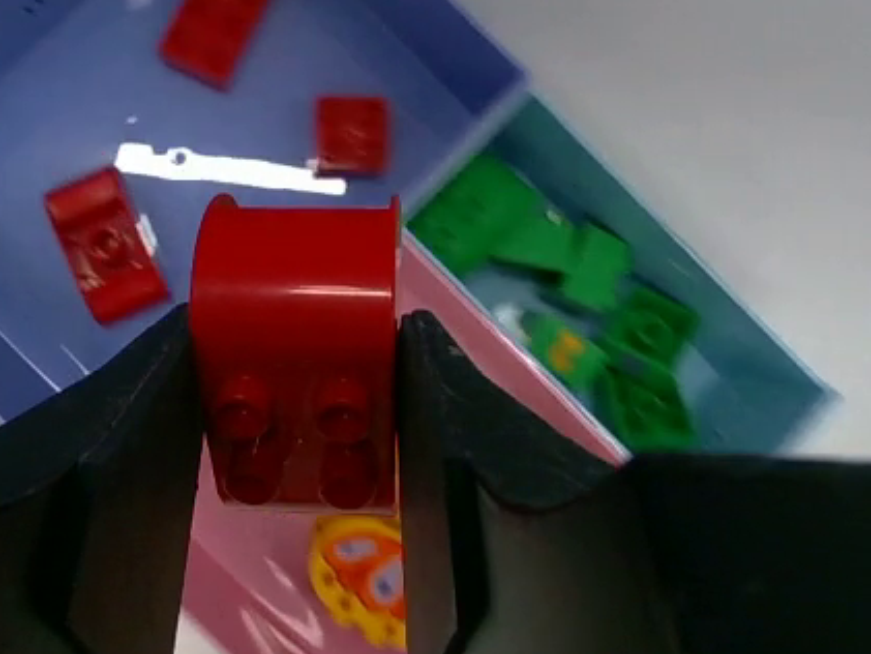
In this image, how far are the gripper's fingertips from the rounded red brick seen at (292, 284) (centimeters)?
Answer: 2.8 cm in a straight line.
